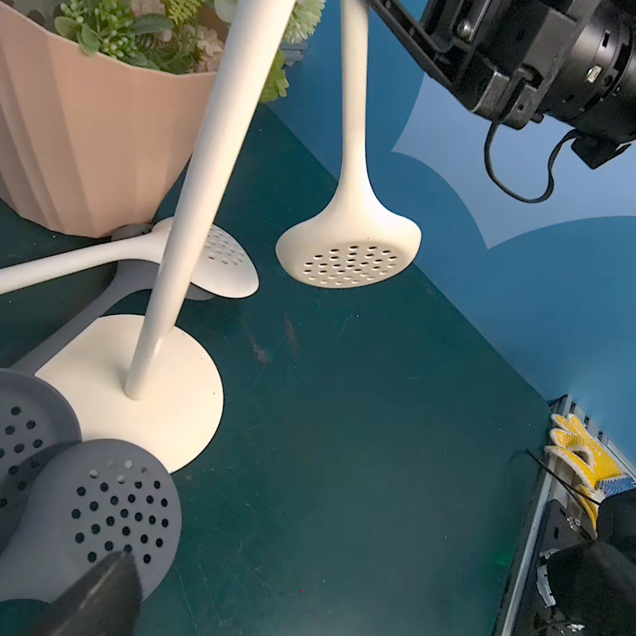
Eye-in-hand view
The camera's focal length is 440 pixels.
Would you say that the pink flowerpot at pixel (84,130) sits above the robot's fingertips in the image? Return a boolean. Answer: True.
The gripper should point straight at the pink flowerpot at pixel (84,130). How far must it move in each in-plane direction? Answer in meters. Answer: Left by 0.19 meters and up by 0.05 meters.
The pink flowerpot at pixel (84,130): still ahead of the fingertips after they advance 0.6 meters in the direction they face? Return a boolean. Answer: False
